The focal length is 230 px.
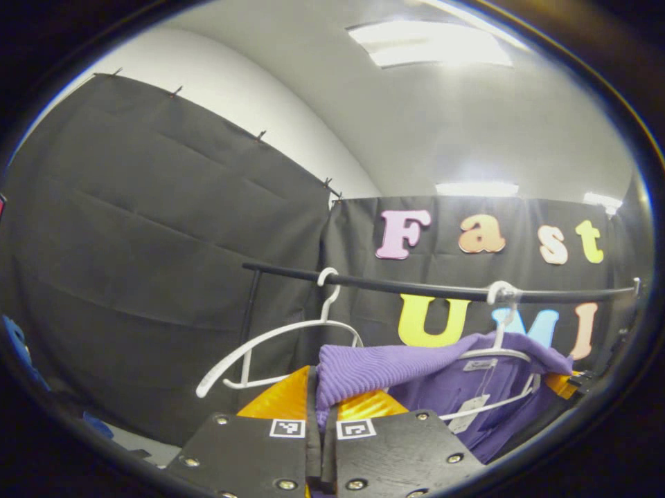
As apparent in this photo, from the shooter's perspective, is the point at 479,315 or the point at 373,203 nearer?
the point at 479,315

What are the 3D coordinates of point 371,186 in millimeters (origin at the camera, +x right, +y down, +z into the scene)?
(585, -1042, 3091)

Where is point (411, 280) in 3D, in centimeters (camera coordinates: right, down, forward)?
(39.2, 17.5, 103.7)

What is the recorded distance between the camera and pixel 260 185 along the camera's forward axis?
1.116 m

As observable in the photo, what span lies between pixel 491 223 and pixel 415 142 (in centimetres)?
176.2

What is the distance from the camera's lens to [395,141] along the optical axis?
2248 millimetres

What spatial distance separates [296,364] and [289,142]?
5.906ft

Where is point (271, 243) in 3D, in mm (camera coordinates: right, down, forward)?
(-319, -32, 1132)

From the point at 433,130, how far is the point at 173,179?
8.012 feet

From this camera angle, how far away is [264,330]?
96.5 centimetres

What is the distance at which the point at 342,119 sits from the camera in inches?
79.29

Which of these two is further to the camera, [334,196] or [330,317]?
[334,196]

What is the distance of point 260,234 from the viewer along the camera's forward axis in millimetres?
1088

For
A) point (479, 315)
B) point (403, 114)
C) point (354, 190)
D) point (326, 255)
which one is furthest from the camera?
point (354, 190)

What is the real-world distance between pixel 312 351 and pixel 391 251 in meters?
0.720

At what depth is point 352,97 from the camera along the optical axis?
5.440 feet

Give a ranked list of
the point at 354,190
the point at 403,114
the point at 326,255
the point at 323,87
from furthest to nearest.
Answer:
the point at 354,190 > the point at 403,114 > the point at 323,87 > the point at 326,255

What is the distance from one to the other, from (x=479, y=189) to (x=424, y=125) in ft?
4.352

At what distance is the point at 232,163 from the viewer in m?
0.982

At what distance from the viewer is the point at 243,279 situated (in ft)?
3.169

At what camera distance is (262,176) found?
1.132 meters

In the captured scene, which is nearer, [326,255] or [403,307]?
[403,307]

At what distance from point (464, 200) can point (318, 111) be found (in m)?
1.800
